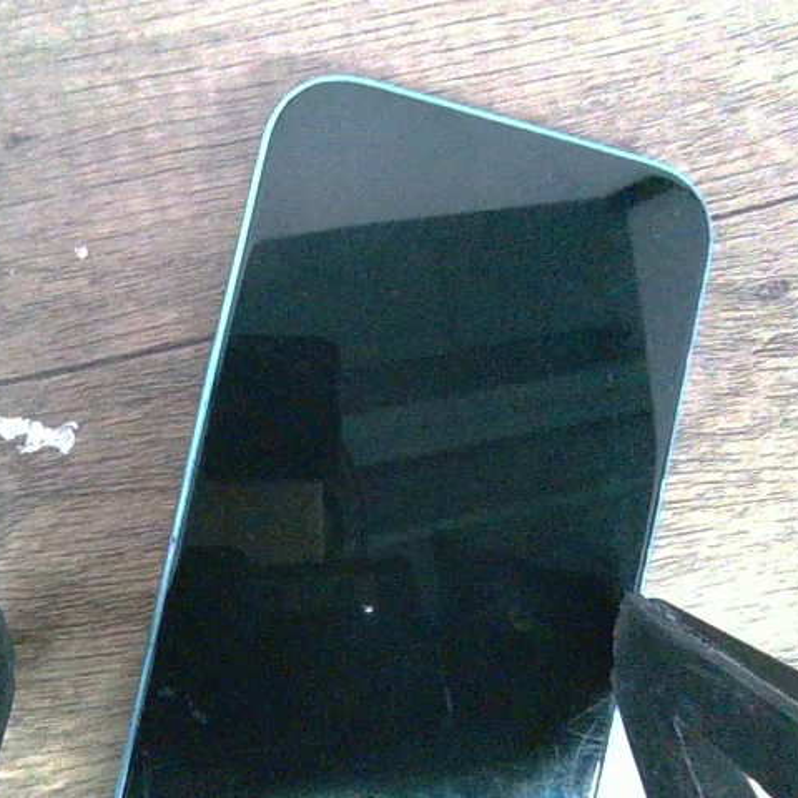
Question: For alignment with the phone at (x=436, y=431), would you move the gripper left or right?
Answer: I'd say right.

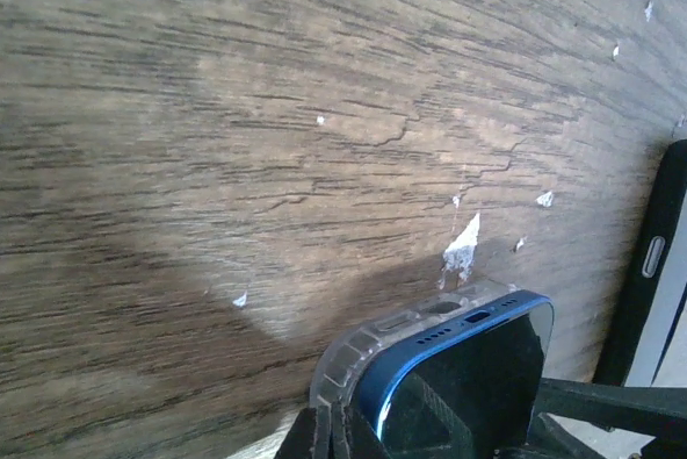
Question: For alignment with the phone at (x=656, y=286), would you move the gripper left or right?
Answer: I'd say right.

